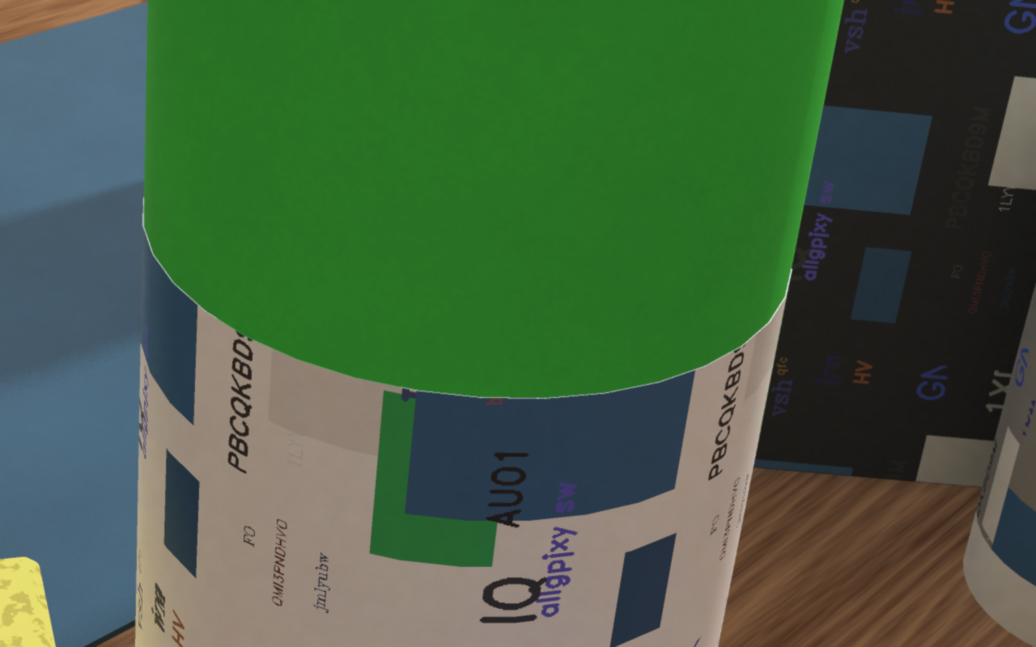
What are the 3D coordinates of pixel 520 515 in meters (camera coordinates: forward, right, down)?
(0.266, 0.000, 0.024)

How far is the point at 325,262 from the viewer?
0.251 meters

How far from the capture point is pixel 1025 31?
0.465 m

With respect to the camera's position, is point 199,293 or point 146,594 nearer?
point 199,293

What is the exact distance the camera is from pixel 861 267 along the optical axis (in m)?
0.495

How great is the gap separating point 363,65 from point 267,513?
0.065 metres

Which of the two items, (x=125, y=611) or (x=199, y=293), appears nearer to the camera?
(x=199, y=293)

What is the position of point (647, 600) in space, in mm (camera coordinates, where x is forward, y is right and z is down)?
(284, 17, 37)

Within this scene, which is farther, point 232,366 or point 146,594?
point 146,594

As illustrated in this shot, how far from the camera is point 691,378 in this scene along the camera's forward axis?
0.876 feet

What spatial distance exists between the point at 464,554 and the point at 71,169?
37.8cm

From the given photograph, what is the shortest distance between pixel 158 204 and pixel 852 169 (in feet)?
0.796

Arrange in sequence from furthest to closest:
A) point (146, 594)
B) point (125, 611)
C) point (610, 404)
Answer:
1. point (125, 611)
2. point (146, 594)
3. point (610, 404)

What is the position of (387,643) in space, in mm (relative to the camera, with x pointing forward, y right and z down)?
(276, -17, 41)

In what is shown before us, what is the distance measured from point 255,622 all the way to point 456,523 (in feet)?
0.114

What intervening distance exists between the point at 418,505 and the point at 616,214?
4.6 cm

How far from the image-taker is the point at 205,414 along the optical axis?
0.898ft

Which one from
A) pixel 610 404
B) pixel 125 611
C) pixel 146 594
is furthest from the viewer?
pixel 125 611

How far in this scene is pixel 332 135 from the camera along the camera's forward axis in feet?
0.797

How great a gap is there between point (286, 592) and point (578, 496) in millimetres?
41

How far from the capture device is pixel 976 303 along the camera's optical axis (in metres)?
0.500

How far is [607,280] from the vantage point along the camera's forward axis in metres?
0.251

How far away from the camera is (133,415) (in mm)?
516
